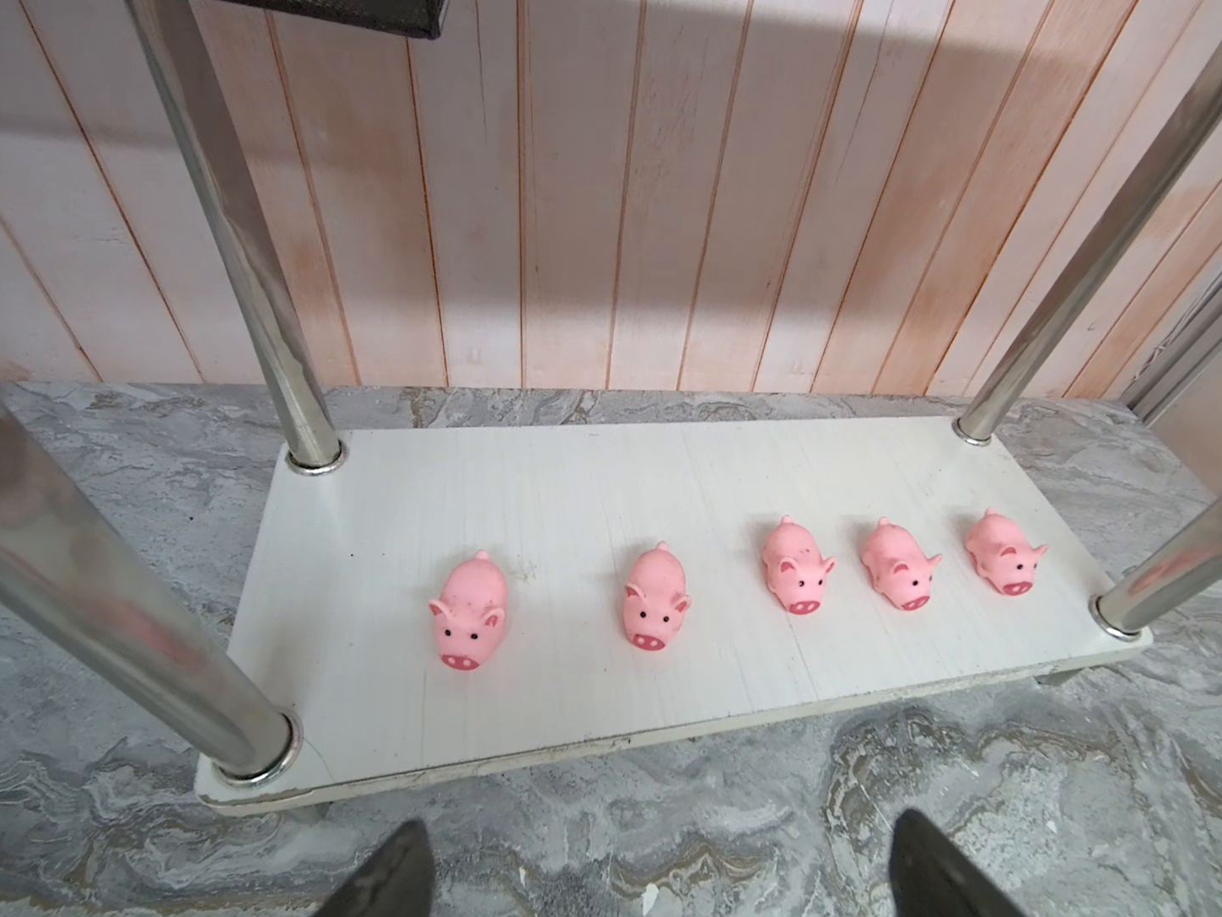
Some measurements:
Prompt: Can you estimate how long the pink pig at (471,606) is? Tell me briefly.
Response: Taking its longest dimension, the pink pig at (471,606) measures about 0.043 m.

